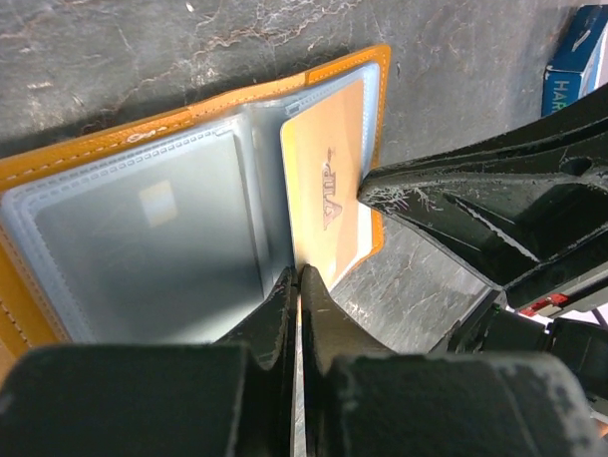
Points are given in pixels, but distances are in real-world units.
Q: Could you work out the distance between pixel (271, 167) and pixel (142, 330)?
A: approximately 2.4 in
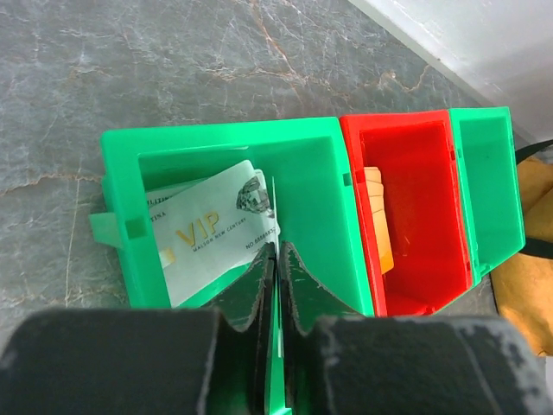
Q: Could you work out the distance between pixel (242, 56) and pixel (113, 50)?
A: approximately 3.4 in
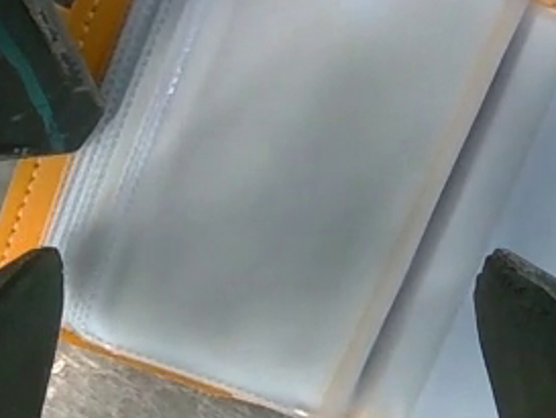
Q: Could you work out the distance between pixel (495, 257) and pixel (328, 96)?
A: approximately 1.7 in
